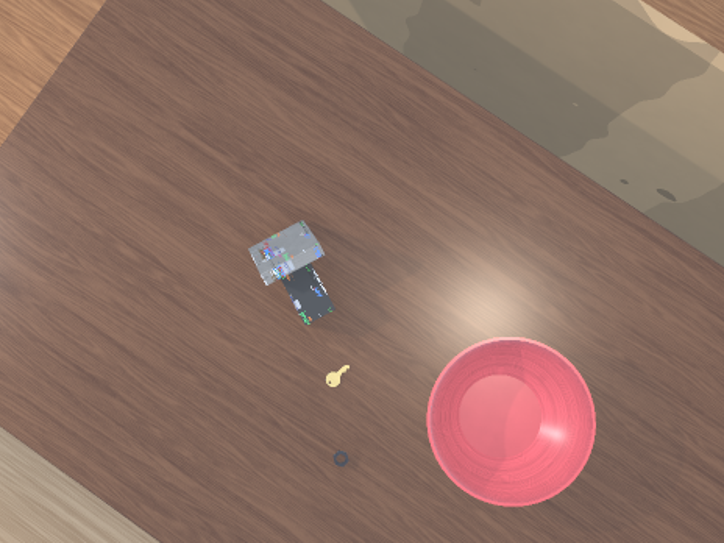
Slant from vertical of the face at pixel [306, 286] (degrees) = 90
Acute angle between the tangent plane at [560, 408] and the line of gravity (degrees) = 47
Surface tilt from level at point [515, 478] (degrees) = 44
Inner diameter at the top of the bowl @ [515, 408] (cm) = 21.0
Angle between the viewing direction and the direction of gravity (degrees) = 6
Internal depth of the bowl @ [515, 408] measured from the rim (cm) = 6.0
